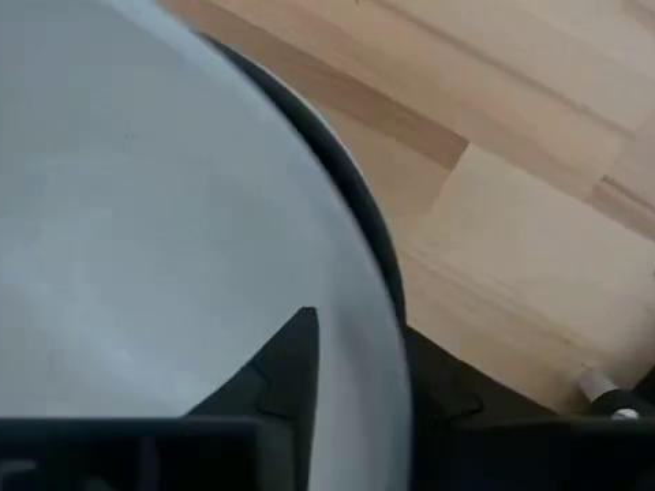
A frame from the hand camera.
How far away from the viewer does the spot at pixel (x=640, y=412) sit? 6.8 inches.
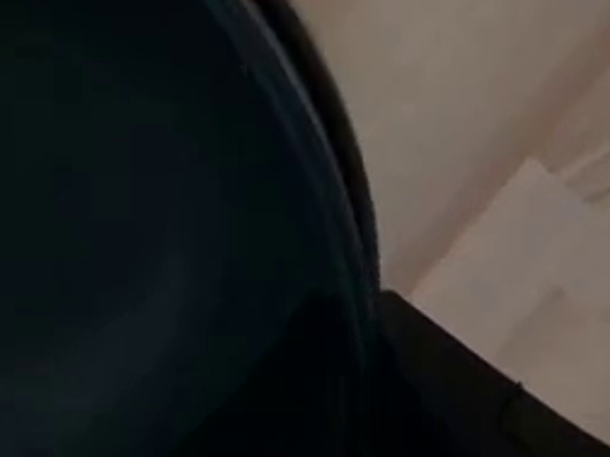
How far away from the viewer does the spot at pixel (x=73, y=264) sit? 5.6 inches.
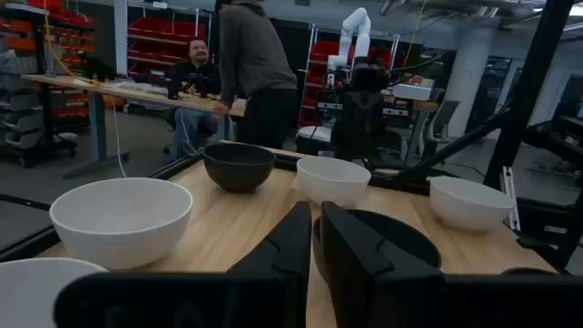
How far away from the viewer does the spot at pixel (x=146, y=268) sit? 14.4 inches.
